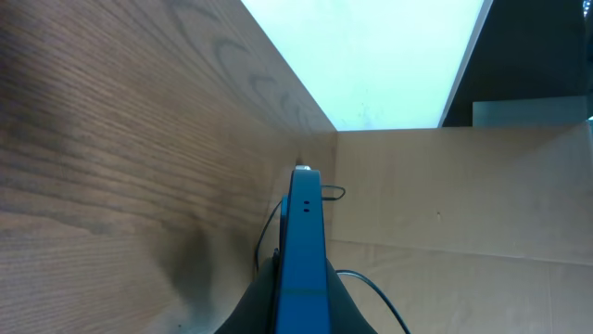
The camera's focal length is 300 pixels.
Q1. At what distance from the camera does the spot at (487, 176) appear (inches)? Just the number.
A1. 37.5

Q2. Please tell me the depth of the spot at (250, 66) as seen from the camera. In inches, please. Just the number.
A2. 20.0

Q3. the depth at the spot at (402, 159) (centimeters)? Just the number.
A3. 106.5

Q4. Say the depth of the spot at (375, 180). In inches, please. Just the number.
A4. 42.8

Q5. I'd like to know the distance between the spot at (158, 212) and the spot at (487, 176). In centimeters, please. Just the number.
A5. 98.2

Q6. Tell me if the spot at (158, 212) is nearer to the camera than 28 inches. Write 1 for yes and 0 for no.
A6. 1

